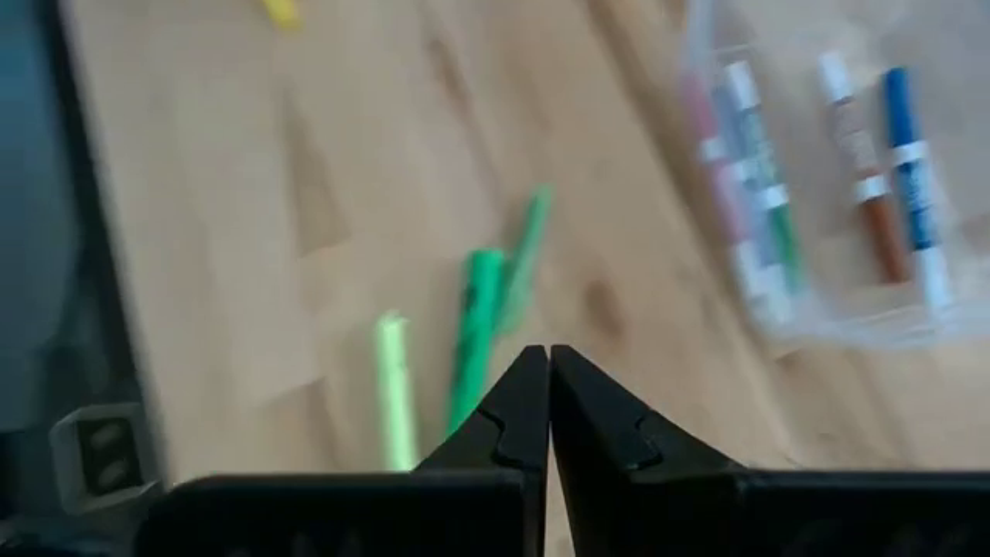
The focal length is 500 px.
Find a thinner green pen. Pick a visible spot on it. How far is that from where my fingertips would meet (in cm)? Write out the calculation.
Where the fingertips would meet: at (553, 363), depth ≈ 10.9 cm
Thinner green pen: at (758, 146), depth ≈ 27.5 cm
Ahead = object depth - fingertip depth = 27.5 - 10.9 = 16.6 cm
Right of the fingertips ≈ 13.0 cm
Down from the fingertips ≈ -9.1 cm
Distance = sqrt(ahead^2 + right^2 + down^2) = sqrt(16.6^2 + 13.0^2 + (-9.1)^2) = 23.0 cm
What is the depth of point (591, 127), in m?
0.295
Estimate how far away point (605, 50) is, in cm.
30.6
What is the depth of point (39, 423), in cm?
22.0
